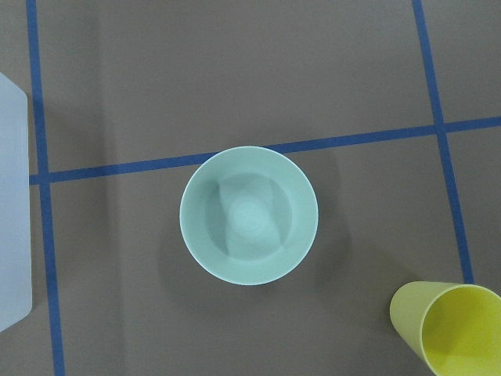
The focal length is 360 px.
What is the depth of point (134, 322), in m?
0.341
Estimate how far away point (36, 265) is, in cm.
34.4
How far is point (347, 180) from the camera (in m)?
0.358
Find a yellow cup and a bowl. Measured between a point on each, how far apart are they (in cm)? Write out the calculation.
Yellow cup: pixel (448, 321), depth: about 33.5 cm
Bowl: pixel (249, 207), depth: about 35.2 cm
Gap in the image plane: about 21.1 cm
Depth gap = 35.2 - 33.5 = 1.7 cm
Total distance = sqrt(gap in the image plane^2 + depth gap^2) = sqrt(21.1^2 + 1.7^2) = 21.2 cm
